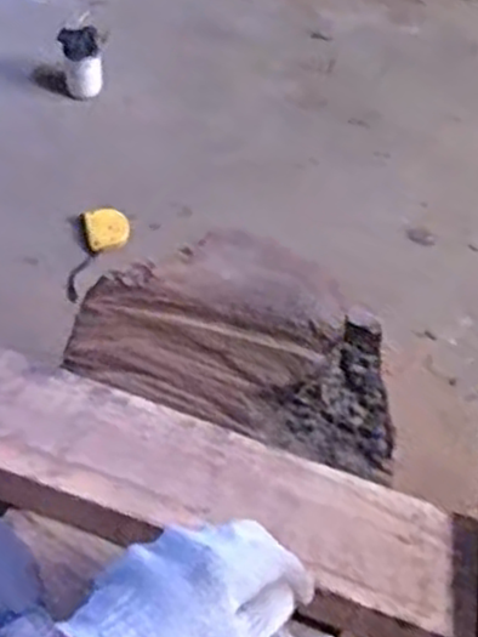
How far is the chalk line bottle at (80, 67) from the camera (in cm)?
124.4
